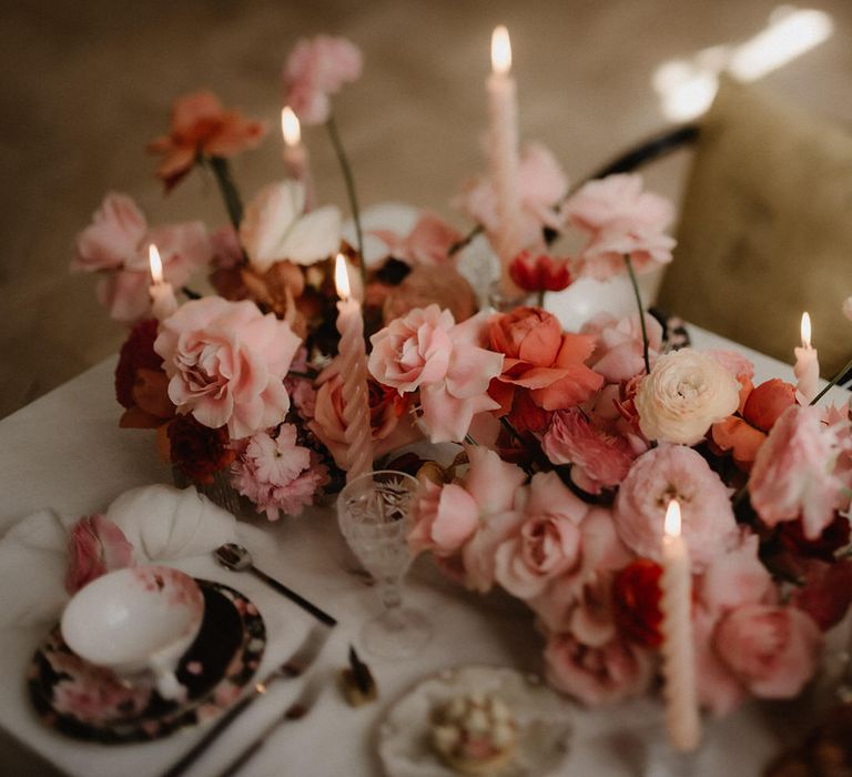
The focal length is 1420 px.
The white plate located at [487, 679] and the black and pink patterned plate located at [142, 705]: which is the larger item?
the black and pink patterned plate
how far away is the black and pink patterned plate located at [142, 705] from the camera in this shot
971 millimetres
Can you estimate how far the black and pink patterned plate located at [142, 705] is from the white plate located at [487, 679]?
237 millimetres
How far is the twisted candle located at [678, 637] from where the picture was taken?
855 millimetres
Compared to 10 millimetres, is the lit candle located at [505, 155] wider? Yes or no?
yes
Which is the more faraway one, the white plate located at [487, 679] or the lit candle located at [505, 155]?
the lit candle
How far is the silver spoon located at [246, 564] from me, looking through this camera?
1095 millimetres
